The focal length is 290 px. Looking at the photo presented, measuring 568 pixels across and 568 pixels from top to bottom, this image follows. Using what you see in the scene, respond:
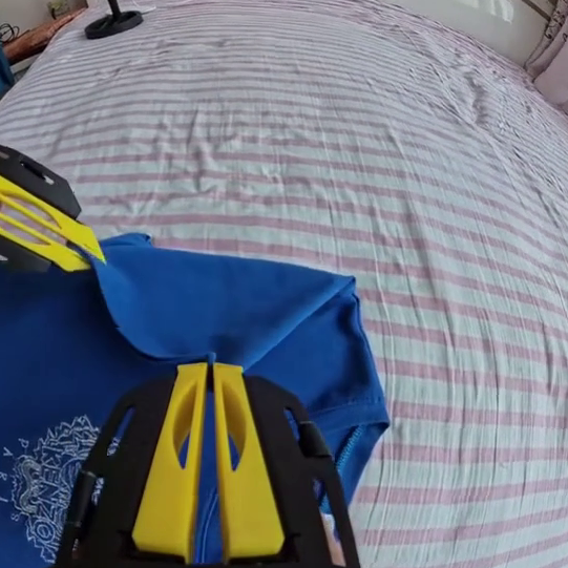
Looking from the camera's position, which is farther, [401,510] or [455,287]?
[455,287]

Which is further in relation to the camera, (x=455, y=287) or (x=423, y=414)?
(x=455, y=287)

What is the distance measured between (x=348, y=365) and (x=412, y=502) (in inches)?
5.77

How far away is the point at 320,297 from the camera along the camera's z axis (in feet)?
0.892

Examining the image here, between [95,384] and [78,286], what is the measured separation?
11.2cm

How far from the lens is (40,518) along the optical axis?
14.4cm

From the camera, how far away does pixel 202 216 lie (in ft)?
1.124

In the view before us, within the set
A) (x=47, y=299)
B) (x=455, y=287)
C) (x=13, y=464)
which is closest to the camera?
(x=13, y=464)

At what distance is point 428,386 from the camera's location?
0.273 m

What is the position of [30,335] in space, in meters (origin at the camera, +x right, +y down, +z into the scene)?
(-0.264, 0.038, 0.230)

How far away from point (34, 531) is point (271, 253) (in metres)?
0.387

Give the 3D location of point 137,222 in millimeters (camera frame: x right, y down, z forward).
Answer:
(-173, -84, 331)

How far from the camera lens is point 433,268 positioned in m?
0.347

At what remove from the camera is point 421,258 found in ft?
1.159

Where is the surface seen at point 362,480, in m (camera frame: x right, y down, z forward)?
(0.080, 0.165, 0.220)

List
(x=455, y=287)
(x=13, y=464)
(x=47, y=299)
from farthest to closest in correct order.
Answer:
(x=455, y=287), (x=47, y=299), (x=13, y=464)

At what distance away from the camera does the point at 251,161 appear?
0.399 m

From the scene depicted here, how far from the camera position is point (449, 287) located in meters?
0.339

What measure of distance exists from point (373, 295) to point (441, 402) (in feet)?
0.431

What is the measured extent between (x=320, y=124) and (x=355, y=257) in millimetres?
250

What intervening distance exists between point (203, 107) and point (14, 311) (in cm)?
42.4

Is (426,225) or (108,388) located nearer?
(108,388)

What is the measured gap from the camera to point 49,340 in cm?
23.1
